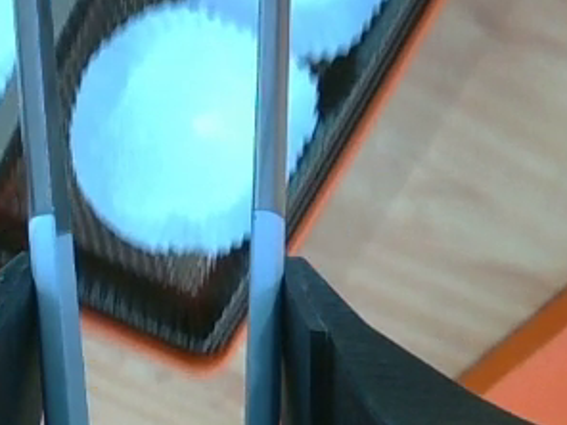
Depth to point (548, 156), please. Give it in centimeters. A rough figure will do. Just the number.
35

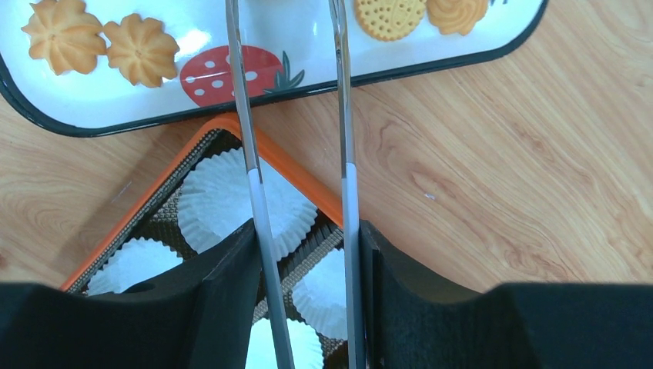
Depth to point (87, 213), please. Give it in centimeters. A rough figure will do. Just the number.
24

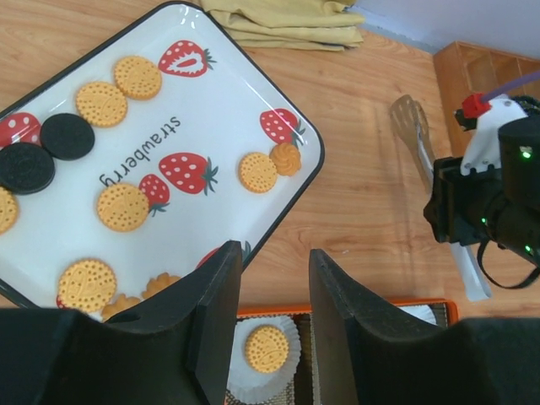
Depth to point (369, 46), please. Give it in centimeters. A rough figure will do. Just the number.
57

